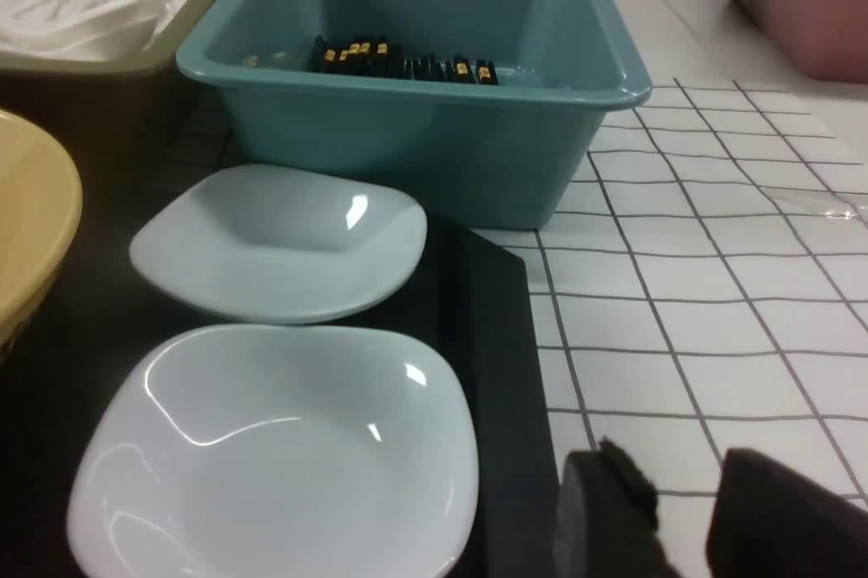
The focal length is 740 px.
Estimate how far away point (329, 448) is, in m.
0.275
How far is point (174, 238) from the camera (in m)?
0.348
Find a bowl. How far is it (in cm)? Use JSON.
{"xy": [280, 469], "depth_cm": 26.7}
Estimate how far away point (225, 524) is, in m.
0.249
